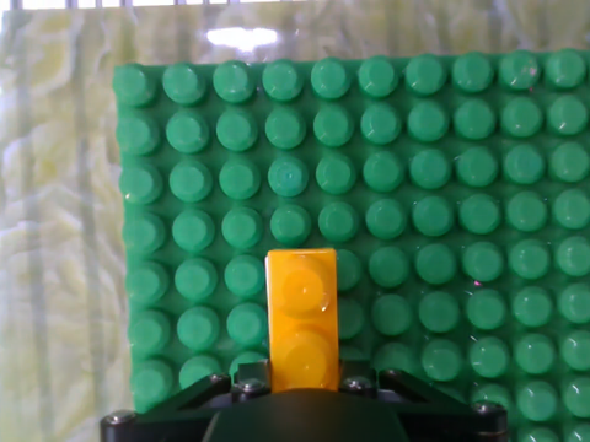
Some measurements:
I'd like to know the distance between pixel (365, 112) and pixel (557, 90). [mm] Just the number.

133

Pixel (240, 262) is how far from pixel (487, 242) (mm)? Just the number.

164

Give an estimate of the distance between pixel (580, 107) and pixel (53, 177). [mm] Just the number.

375

I need to know which is nearer the camera, pixel (365, 112) or pixel (53, 177).

pixel (365, 112)

